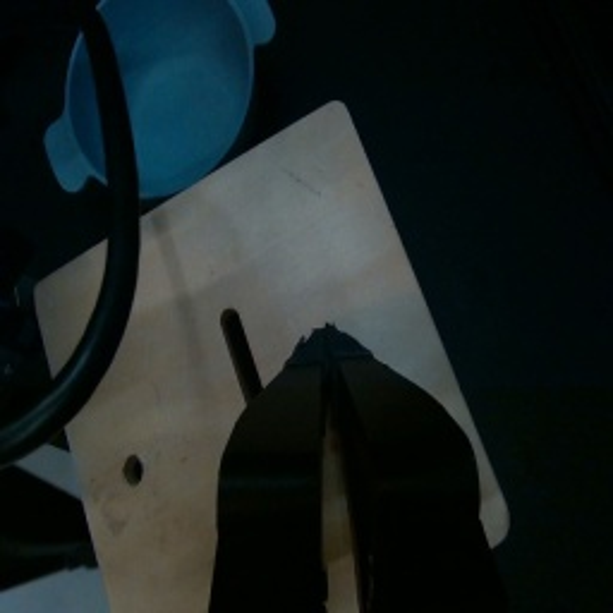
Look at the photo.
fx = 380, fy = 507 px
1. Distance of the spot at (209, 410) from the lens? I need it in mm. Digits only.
143
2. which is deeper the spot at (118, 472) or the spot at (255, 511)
spot at (118, 472)
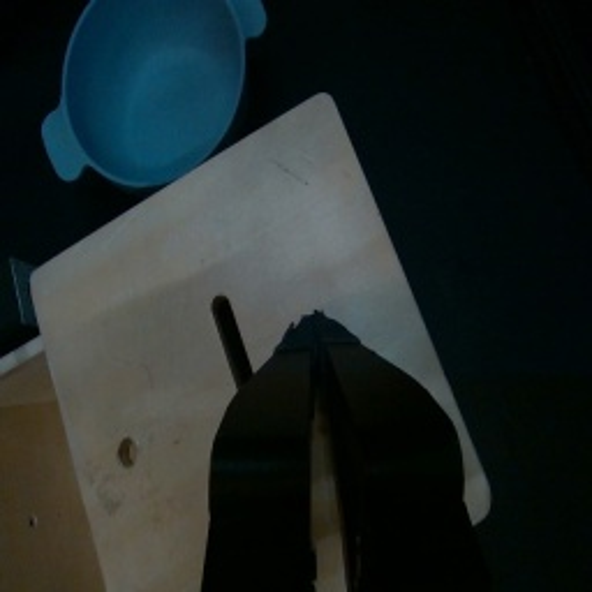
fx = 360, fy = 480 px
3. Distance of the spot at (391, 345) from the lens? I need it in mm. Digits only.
142
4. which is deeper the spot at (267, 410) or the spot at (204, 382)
spot at (204, 382)
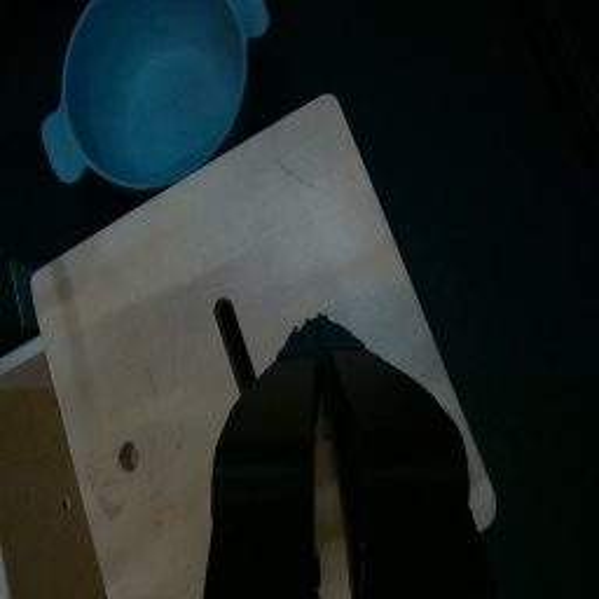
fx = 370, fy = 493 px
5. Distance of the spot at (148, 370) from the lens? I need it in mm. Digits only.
145
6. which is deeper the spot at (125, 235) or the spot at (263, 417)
spot at (125, 235)
